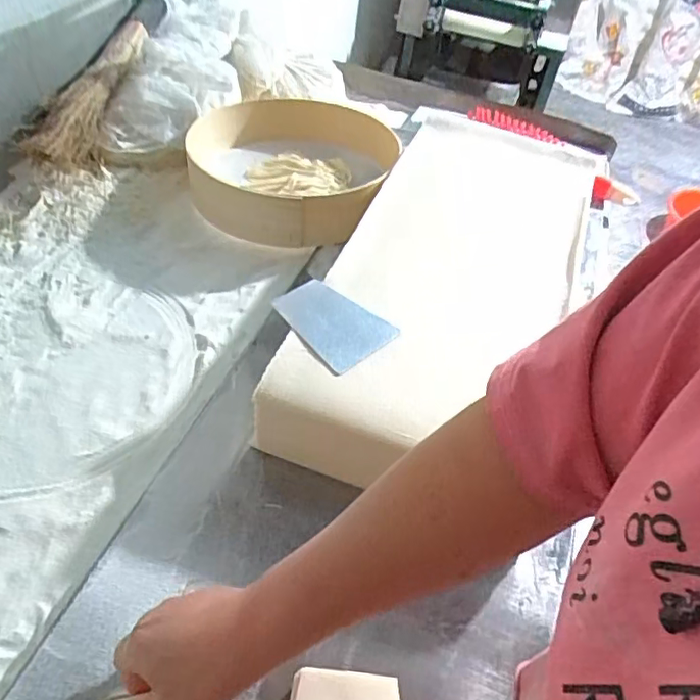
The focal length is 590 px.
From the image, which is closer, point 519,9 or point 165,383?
point 165,383

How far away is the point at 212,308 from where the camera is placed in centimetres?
70.2

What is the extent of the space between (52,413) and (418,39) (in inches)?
97.88

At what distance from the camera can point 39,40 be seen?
70.7cm

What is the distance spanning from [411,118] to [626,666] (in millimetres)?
1142

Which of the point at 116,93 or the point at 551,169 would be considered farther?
the point at 551,169

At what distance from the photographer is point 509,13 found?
224.7cm

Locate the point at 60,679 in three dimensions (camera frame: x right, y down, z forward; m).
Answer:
(-0.196, 0.223, 0.397)

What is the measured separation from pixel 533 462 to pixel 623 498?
0.08 m

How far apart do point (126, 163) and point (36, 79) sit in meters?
0.14

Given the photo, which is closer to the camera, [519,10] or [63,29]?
[63,29]

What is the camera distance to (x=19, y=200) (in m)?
0.73

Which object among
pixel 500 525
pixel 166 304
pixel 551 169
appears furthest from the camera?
pixel 551 169

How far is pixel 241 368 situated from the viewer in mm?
611

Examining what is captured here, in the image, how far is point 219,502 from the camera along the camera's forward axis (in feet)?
1.65

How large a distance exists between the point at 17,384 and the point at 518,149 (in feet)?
2.46

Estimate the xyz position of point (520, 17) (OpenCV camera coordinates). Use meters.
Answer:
(0.688, -1.338, 2.359)

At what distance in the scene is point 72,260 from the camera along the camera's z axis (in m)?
0.71

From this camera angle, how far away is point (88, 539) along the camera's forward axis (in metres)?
0.48

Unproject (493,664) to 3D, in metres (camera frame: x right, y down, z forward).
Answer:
(0.108, 0.238, 0.443)

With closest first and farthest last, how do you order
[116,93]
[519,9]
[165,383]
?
[165,383]
[116,93]
[519,9]

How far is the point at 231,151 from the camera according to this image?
2.880ft

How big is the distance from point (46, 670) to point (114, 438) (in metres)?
0.20
